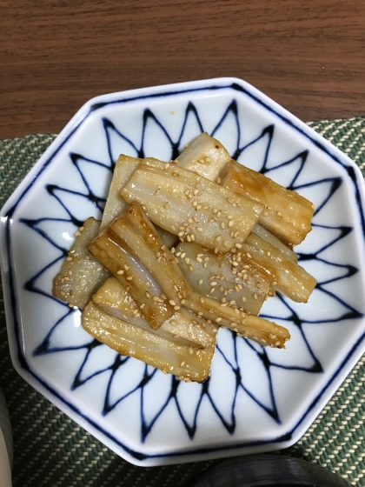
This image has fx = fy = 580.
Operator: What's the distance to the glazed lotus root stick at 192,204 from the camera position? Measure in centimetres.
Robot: About 24.4 centimeters
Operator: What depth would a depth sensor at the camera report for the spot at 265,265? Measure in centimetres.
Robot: About 25.0 centimeters
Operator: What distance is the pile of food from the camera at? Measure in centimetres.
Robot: About 25.0 centimeters
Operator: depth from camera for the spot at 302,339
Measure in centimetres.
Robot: About 27.1 centimeters
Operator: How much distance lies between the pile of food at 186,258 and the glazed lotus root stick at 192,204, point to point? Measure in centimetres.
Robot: About 2.4 centimeters
